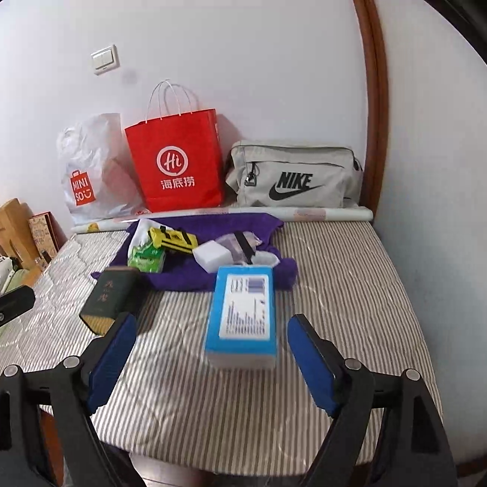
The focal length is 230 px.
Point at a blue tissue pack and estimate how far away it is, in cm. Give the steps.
Pixel: (241, 325)
Endpoints: (209, 317), (275, 317)
Size in the image = 275 − 209 = 66 px
True size ≈ 8.8 cm
Depth = focal length × true size ÷ size in the image = 230 × 8.8 ÷ 66 = 30.7 cm
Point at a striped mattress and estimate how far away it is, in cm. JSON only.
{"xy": [173, 408], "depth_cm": 26.2}
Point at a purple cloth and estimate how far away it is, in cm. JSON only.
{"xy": [181, 274], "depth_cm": 41.0}
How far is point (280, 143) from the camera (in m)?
0.521
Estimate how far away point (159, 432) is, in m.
0.235
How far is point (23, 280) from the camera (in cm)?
82.8
